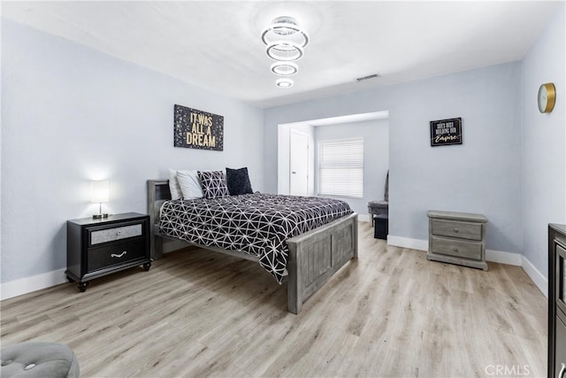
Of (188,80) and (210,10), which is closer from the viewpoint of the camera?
(210,10)

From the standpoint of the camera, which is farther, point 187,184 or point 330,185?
point 330,185

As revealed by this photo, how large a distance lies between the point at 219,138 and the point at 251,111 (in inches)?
44.4

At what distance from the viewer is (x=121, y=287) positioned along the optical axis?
2.52m

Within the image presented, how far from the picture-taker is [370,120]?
5758 mm

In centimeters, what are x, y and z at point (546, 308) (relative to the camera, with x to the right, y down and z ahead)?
(217, 99, 209)

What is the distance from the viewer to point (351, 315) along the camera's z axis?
201 cm

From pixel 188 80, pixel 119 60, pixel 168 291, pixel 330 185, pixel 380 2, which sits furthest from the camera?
pixel 330 185

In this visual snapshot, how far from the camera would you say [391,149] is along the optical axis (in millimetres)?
3990

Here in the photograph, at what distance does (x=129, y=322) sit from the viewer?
192 cm

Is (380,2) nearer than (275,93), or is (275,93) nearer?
(380,2)

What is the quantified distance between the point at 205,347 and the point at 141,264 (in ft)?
5.38

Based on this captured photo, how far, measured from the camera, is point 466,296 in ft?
7.62

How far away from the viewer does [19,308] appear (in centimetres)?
210

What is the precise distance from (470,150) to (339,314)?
114 inches

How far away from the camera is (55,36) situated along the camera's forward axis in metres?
2.53

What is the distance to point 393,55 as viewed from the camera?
116 inches

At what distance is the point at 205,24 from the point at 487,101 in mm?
3487

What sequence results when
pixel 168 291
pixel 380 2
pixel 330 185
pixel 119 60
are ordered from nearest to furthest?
pixel 380 2, pixel 168 291, pixel 119 60, pixel 330 185

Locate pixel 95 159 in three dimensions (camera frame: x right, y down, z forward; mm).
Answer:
(-2111, -329, 2850)

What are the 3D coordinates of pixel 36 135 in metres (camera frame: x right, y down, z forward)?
(-2.36, -0.51, 2.42)

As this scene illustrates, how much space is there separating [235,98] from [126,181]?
2.42m

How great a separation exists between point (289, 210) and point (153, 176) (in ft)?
6.92
